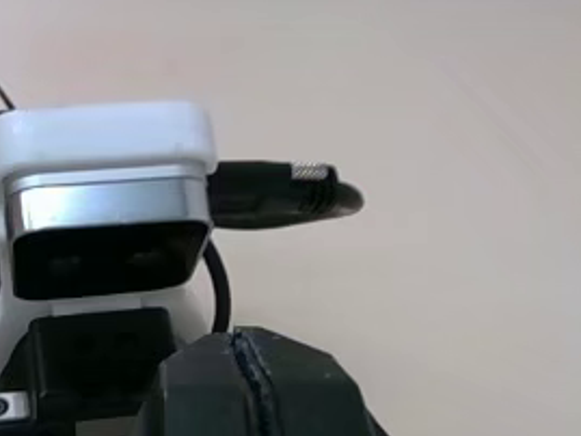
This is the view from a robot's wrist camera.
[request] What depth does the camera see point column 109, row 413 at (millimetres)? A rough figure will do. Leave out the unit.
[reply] 178
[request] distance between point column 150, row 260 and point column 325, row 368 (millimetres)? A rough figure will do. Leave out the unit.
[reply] 102
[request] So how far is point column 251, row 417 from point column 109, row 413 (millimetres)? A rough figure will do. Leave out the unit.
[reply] 114
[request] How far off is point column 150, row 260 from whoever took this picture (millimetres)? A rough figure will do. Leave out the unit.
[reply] 177
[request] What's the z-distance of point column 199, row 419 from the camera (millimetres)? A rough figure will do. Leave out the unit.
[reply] 70
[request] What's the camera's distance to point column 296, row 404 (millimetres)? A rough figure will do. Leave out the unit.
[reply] 73
